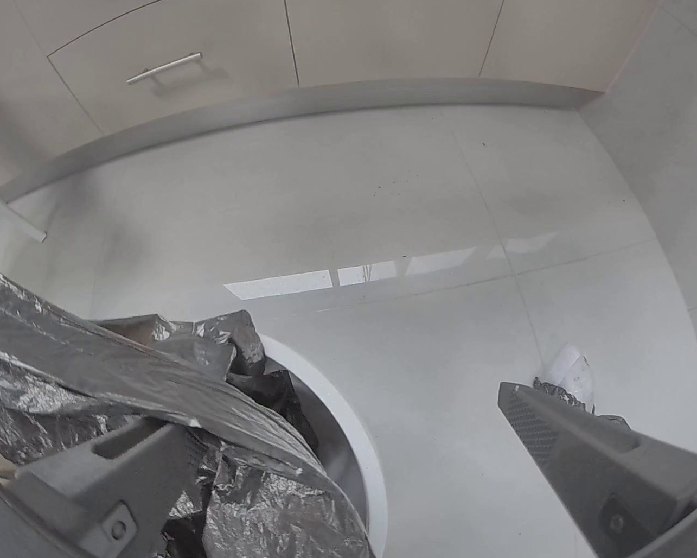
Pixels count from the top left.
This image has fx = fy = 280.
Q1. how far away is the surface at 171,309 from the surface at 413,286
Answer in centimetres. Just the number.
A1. 41.2

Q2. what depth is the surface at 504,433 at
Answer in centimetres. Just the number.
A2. 36.4

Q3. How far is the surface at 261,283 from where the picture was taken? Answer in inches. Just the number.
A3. 17.9

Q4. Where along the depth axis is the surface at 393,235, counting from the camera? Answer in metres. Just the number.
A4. 0.475

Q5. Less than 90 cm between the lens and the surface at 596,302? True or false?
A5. True

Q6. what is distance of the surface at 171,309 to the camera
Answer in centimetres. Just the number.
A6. 44.3

